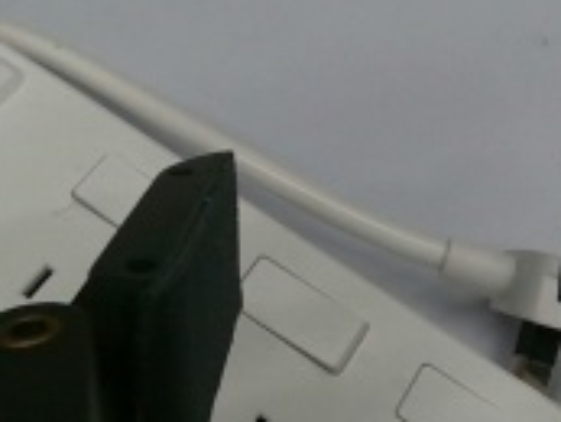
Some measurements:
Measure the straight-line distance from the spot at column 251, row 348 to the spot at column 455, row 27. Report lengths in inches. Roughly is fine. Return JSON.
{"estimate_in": 5}

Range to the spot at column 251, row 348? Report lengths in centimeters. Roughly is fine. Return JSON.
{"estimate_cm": 15}

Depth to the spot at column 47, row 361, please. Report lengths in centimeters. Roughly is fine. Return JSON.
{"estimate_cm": 7}

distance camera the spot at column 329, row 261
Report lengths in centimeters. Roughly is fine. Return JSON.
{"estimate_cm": 16}

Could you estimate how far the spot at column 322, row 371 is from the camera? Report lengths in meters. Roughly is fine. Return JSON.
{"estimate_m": 0.15}

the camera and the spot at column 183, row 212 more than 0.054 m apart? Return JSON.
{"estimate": true}

